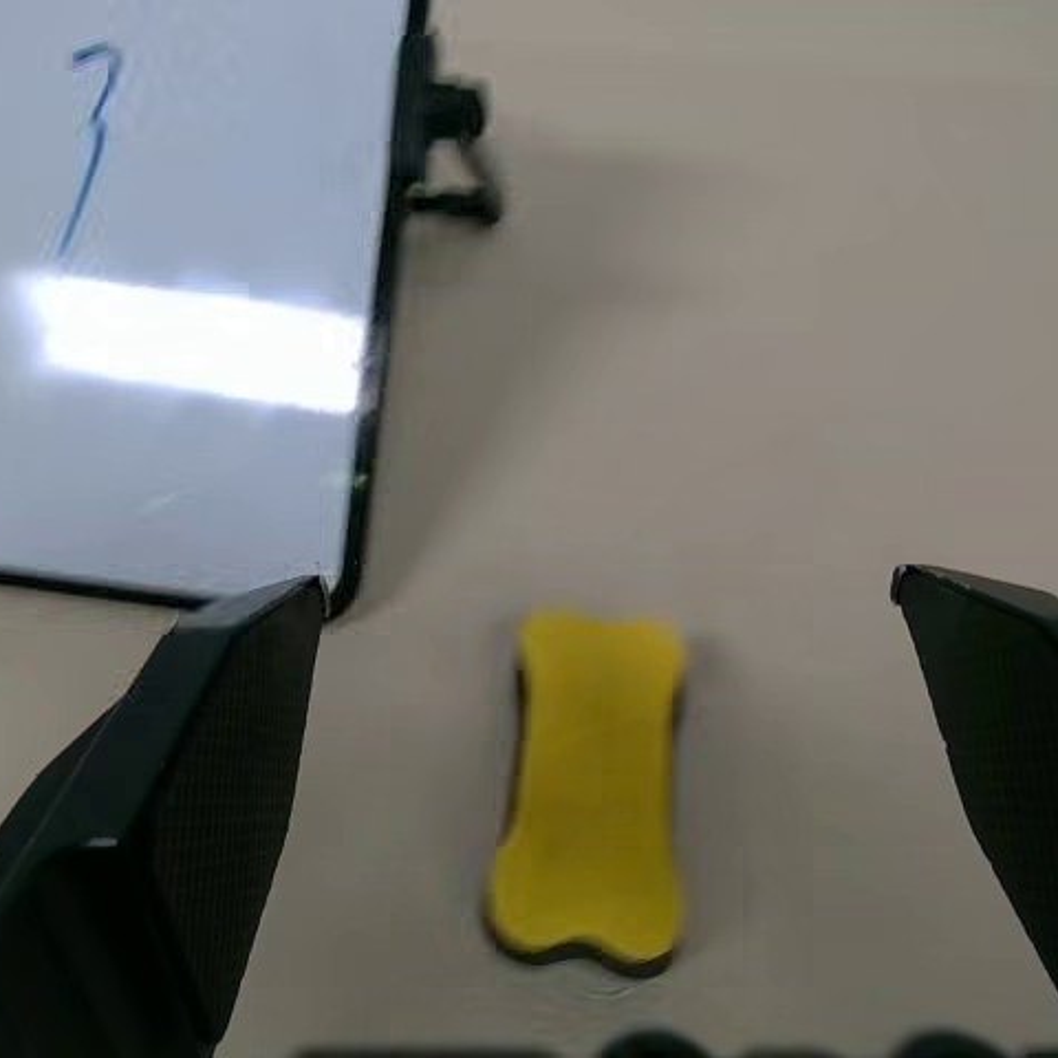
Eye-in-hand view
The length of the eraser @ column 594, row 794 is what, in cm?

6.8cm

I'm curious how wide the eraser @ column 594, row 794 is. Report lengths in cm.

3.2cm

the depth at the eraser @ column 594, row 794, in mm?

172mm

